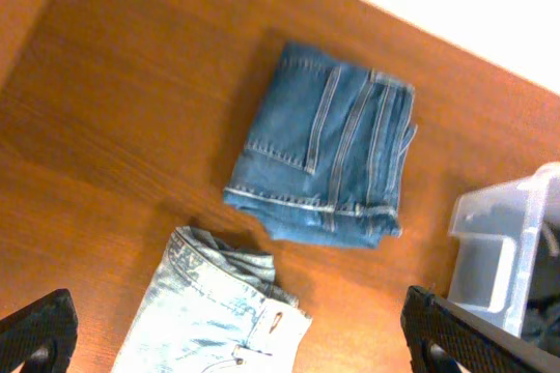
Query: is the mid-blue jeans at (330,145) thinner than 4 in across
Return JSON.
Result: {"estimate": false}
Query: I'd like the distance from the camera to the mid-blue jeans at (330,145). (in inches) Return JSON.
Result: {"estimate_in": 16.9}
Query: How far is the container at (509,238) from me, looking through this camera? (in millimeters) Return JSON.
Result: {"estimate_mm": 389}
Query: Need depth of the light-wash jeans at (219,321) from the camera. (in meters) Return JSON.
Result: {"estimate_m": 0.390}
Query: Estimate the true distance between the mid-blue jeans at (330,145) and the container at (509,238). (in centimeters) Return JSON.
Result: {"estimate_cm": 23.4}
